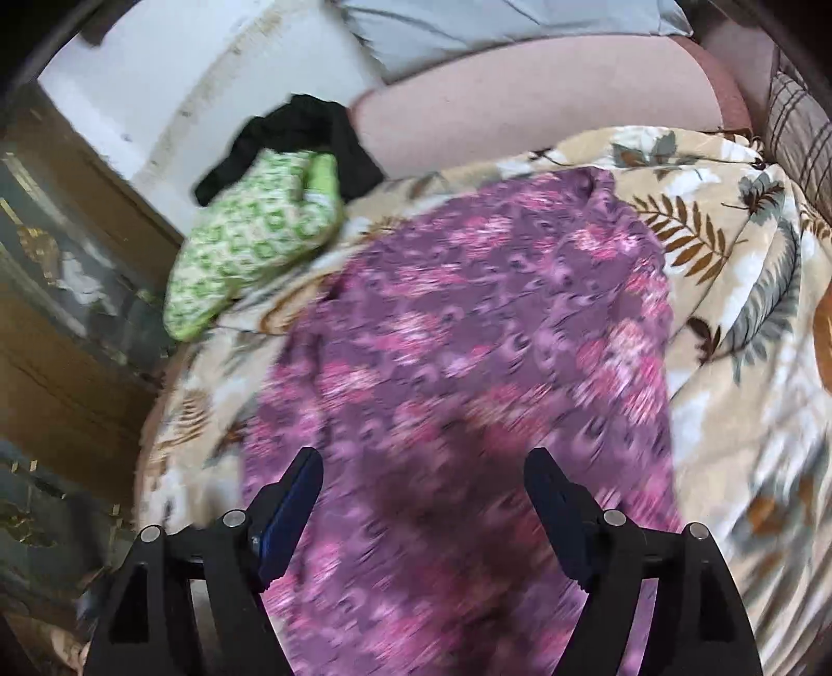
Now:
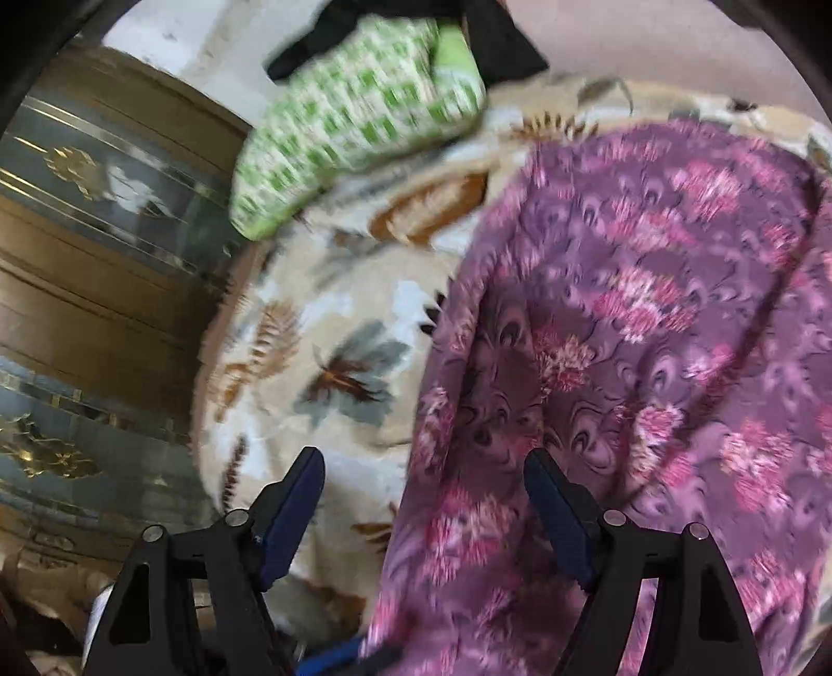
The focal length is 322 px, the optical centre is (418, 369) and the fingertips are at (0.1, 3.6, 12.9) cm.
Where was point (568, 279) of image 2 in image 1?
[354, 329]
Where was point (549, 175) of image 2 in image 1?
[364, 265]
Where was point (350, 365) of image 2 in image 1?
[240, 425]
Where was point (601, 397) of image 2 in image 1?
[383, 405]
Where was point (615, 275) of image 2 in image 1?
[394, 321]
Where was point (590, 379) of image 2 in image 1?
[374, 394]
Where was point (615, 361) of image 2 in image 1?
[395, 380]
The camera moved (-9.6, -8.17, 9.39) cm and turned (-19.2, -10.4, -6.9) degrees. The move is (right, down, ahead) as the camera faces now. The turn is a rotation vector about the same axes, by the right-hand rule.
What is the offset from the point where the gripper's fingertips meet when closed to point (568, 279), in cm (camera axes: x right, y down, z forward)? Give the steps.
In image 1: (354, 329)
Lens distortion: too large to triangulate
Depth by eye ≈ 19.9 cm
Right of the camera ≈ 10.4 cm
Down from the camera ≈ -6.2 cm
From the fingertips = (right, down, depth) - fingertips = (10.4, -6.2, 19.9) - (0.1, 3.6, 12.9) = (10.3, -9.8, 7.0) cm
If I closed now, would that point be between the fingertips? no
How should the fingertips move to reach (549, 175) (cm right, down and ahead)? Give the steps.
In image 1: (364, 265)
Lens distortion: too large to triangulate
Depth by eye ≈ 23.0 cm
Right of the camera ≈ 11.6 cm
Down from the camera ≈ -17.2 cm
From the fingertips = (right, down, depth) - fingertips = (11.6, -17.2, 23.0) - (0.1, 3.6, 12.9) = (11.5, -20.8, 10.1) cm
If I closed now, would that point be between the fingertips? no
